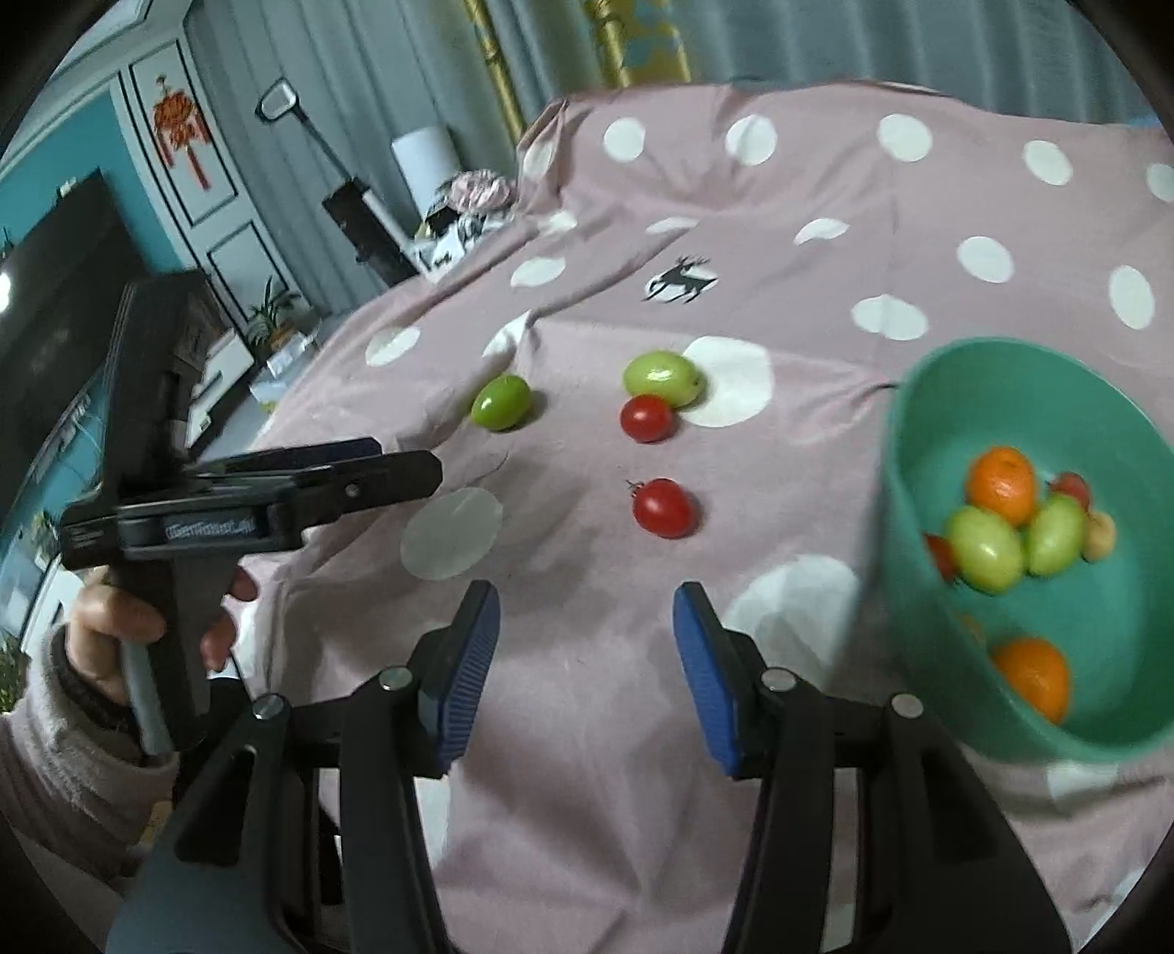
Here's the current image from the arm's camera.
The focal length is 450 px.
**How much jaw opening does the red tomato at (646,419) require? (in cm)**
3

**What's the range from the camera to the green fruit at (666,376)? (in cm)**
27

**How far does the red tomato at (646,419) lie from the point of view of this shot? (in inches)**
10

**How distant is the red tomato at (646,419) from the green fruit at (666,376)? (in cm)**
3

